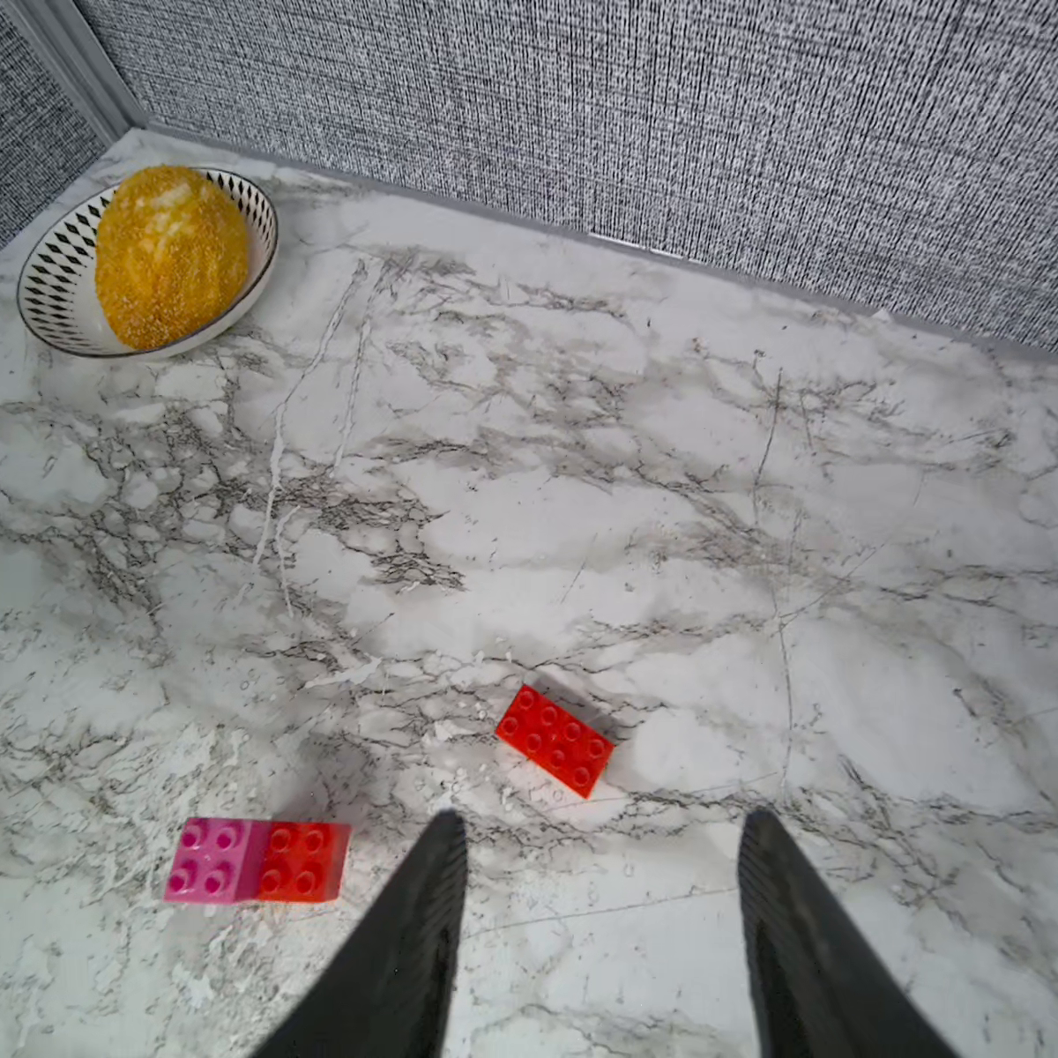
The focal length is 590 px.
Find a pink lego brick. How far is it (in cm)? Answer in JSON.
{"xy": [221, 846], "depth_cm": 26.9}
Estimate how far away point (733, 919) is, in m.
0.320
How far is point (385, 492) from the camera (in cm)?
43.8
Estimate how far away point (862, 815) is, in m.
0.341
